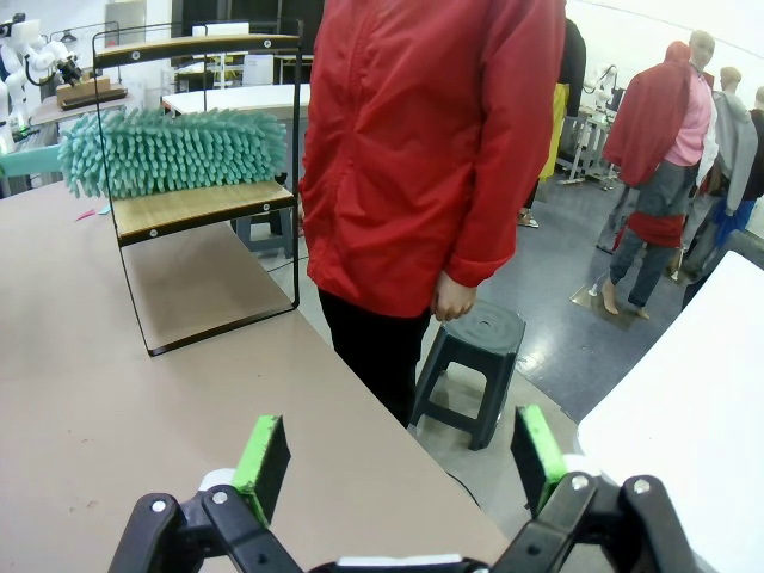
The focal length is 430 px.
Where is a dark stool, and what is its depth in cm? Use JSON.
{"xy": [472, 357], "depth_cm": 126.2}
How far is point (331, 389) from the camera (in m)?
0.46
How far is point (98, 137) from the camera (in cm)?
39.3
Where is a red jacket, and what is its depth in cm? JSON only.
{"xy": [430, 155], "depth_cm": 55.7}
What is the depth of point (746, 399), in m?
0.50
